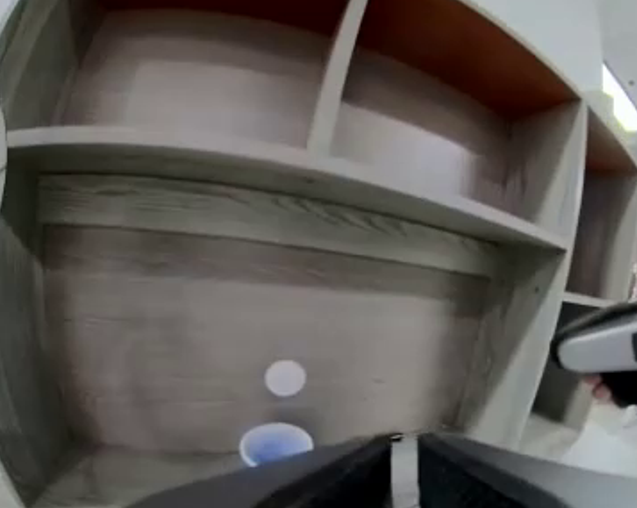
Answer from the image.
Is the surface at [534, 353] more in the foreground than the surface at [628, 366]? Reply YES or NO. NO
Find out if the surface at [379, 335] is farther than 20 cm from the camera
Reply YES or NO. YES
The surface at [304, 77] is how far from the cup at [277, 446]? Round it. ~42 cm
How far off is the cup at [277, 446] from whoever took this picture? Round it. ~26 cm
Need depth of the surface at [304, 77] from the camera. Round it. ~31 cm
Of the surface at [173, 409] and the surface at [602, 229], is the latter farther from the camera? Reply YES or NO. YES
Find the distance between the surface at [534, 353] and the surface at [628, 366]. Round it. ~21 cm
